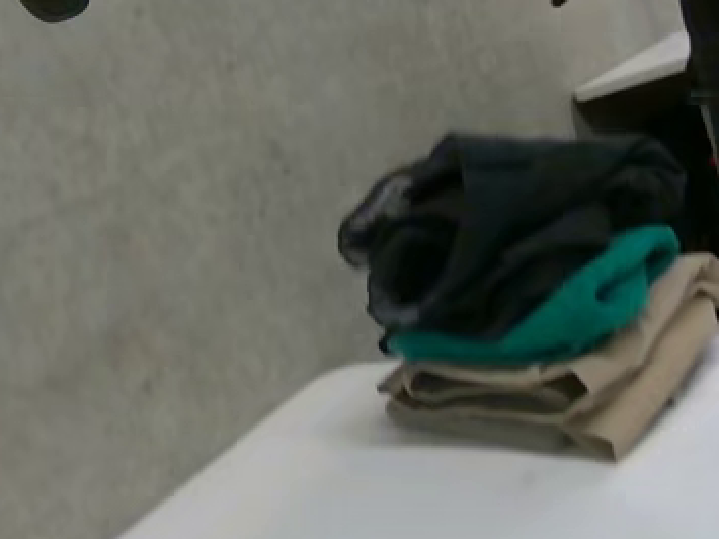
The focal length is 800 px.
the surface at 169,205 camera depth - 0.851 meters
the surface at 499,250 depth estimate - 0.565 meters
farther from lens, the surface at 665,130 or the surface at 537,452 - The surface at 665,130
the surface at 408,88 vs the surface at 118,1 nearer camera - The surface at 118,1
